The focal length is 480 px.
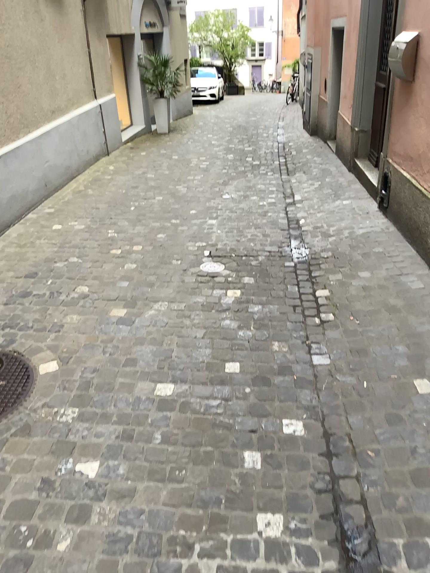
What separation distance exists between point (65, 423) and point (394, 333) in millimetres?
1774

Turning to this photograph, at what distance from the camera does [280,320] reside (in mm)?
2883

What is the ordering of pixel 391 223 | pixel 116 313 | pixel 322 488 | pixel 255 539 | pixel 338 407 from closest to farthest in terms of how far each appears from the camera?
1. pixel 255 539
2. pixel 322 488
3. pixel 338 407
4. pixel 116 313
5. pixel 391 223

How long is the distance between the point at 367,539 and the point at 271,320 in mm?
1450

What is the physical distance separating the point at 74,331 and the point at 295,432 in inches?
57.1

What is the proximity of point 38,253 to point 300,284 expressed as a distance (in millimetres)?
2146

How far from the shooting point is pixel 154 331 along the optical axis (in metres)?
2.79

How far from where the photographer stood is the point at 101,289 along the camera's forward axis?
10.8 ft

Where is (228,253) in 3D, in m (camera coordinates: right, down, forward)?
(0.11, -0.22, 3.77)

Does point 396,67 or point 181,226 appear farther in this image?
point 181,226

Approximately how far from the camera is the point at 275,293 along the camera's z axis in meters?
3.19

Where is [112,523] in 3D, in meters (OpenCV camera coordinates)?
(-0.35, 0.85, 1.65)

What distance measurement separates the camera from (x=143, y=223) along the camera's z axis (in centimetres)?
440

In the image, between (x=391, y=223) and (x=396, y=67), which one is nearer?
(x=396, y=67)

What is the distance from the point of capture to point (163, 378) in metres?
2.39

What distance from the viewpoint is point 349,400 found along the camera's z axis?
86.2 inches

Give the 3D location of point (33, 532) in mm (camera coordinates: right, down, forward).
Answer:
(-616, 863, 1624)

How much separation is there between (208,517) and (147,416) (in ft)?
1.92

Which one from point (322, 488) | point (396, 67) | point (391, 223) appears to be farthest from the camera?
point (391, 223)

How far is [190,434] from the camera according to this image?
2033 mm

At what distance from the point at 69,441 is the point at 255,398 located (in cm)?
84

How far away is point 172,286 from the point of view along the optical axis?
10.8 feet

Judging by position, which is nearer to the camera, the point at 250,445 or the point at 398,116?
the point at 250,445
